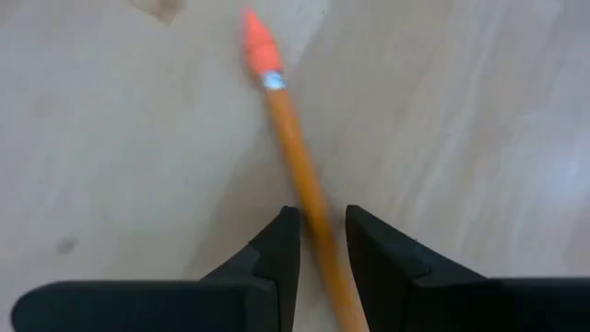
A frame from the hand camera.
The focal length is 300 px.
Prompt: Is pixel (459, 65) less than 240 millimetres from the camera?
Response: Yes.

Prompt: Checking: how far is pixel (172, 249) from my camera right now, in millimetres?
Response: 97 millimetres.

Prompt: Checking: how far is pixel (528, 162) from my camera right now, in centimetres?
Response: 12.2 centimetres.

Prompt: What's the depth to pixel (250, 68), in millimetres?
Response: 104 millimetres.

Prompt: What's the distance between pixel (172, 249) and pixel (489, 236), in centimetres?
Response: 11.8 centimetres.

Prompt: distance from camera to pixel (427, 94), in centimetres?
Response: 11.6 centimetres.

